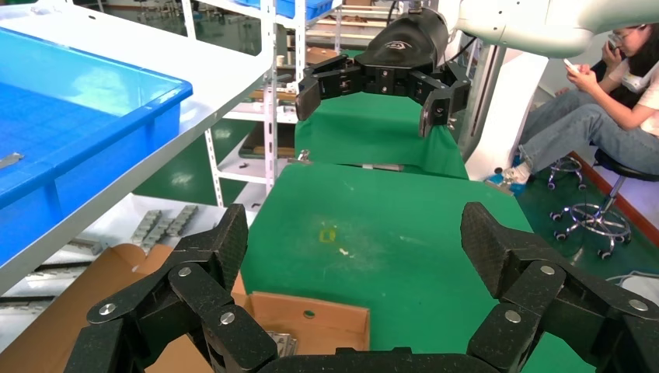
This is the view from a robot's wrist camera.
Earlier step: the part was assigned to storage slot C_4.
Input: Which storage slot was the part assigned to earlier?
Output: The part was assigned to storage slot C_4.
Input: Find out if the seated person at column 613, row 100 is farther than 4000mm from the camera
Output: no
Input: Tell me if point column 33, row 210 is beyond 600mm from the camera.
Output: no
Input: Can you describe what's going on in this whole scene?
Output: A gripper's black fingers frame a green-covered work surface, with another robot arm and its dark gripper hanging over the far side. On the left are white shelving, a blue plastic bin and an open cardboard box. On the right, people are sitting on the far side of the room, one of them on a wheeled stool.
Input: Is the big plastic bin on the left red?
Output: No, the bin on the left is blue.
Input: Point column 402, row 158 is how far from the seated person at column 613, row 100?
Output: 1042mm
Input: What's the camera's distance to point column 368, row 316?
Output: 473mm
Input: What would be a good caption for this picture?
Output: A robot gripper faces a green-covered table in a busy workspace, with a second robot arm overhead.
